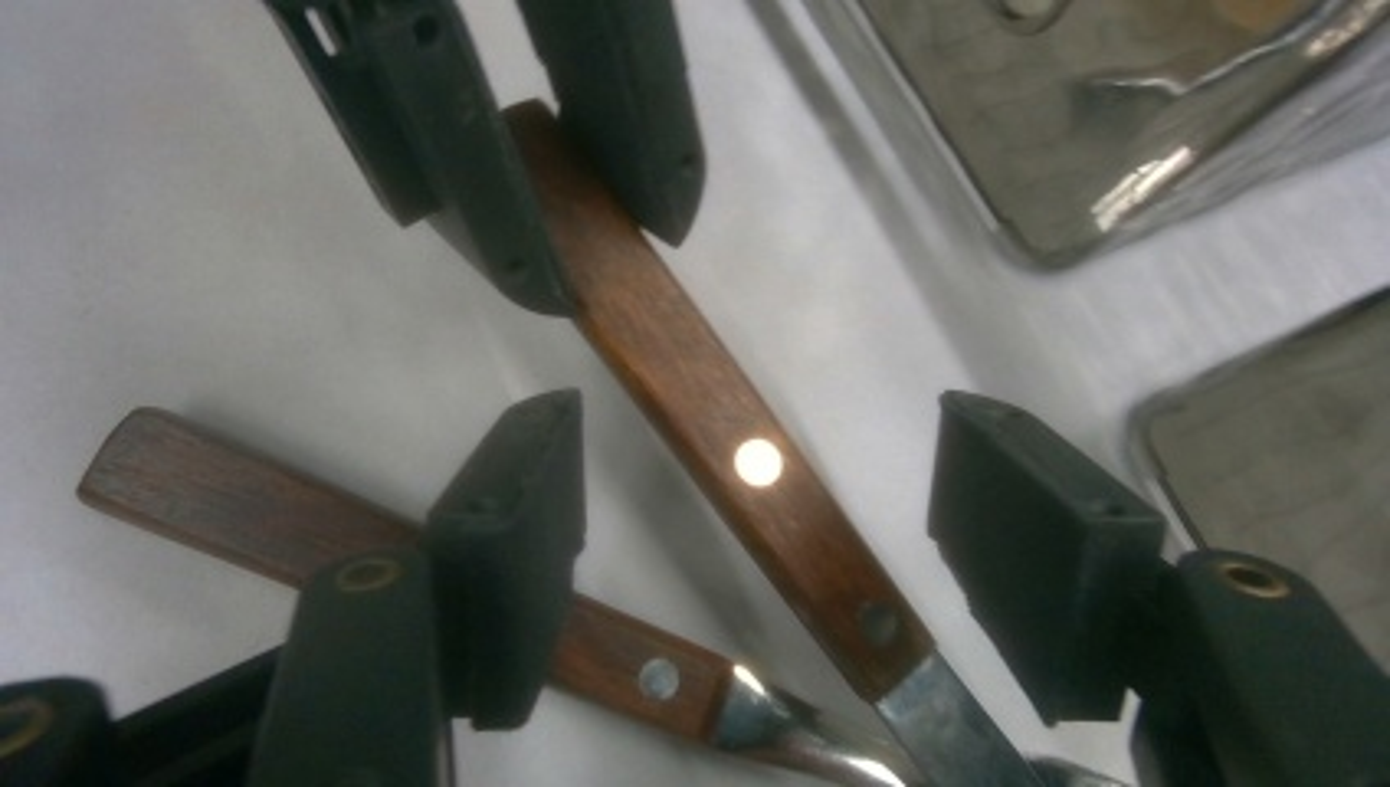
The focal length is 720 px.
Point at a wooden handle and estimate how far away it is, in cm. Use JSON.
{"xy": [644, 326], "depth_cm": 9.9}
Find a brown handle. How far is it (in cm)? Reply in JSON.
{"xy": [172, 480], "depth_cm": 10.2}
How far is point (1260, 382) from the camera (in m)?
0.11
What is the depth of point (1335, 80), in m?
0.10
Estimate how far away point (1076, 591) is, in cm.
6.4
